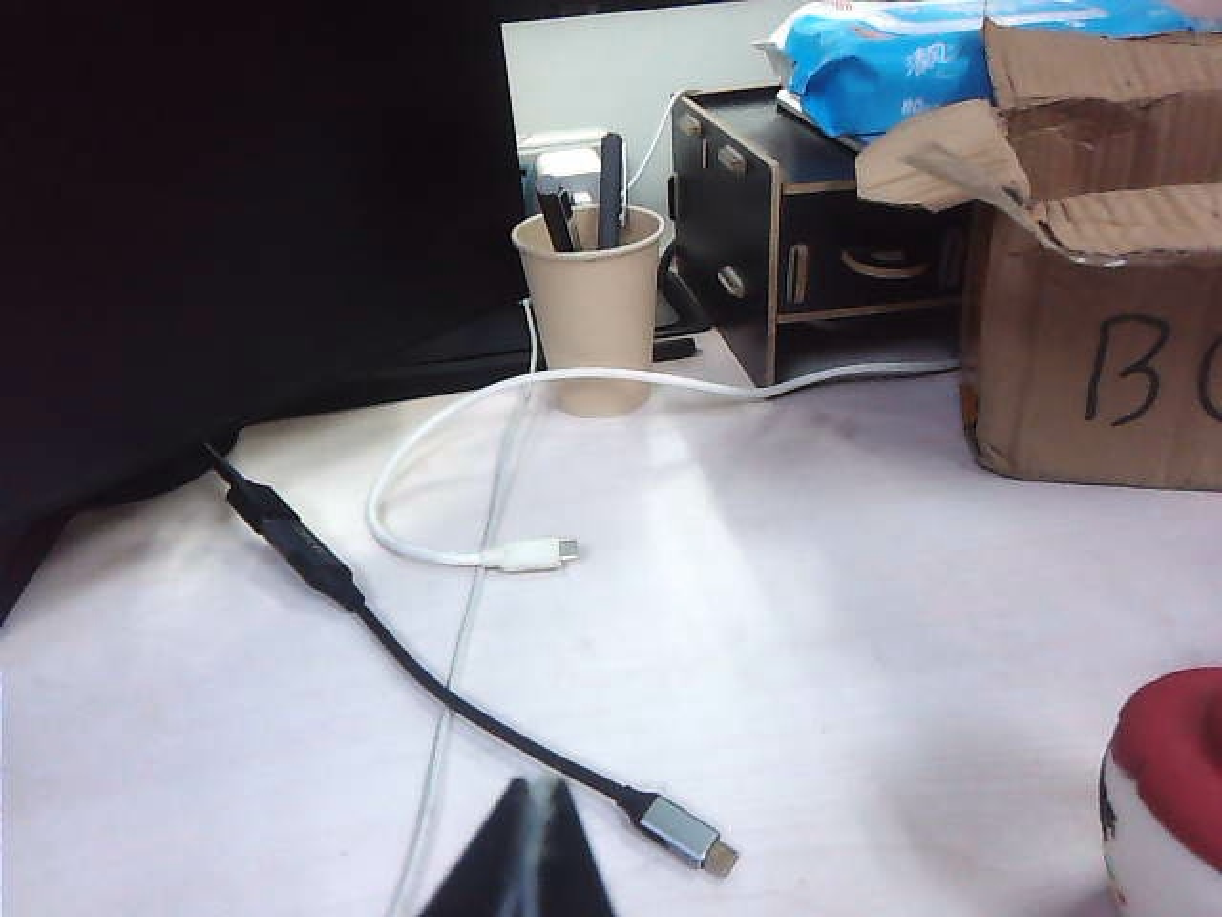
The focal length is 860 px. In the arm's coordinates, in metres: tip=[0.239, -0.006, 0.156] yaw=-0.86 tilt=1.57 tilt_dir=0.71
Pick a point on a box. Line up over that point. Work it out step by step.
Box: pixel (1093, 314)
Going straight down, the gripper lands: below the image
Error right in the image ≈ 0.187 m
Error up in the image ≈ 0.265 m
Image right, in the arm's axes = (cos(yaw), sin(yaw)) = (cos(-0.86), sin(-0.86)) = (0.652, -0.758)
Image up, in the arm's axes = (-sin(yaw), cos(yaw)) = (0.758, 0.652)
Move = error right × image right + error up × image up = 0.187 × (0.652, -0.758) + 0.265 × (0.758, 0.652) = (0.323, 0.031) m
Goal = tip + move = (0.239, -0.006) + (0.323, 0.031) = (0.562, 0.025) m
Distance to move = √(0.323² + 0.031²) = 0.324 m
Lined up before the move (within 0.02 m)? 0.324 ≥ 0.02, so no
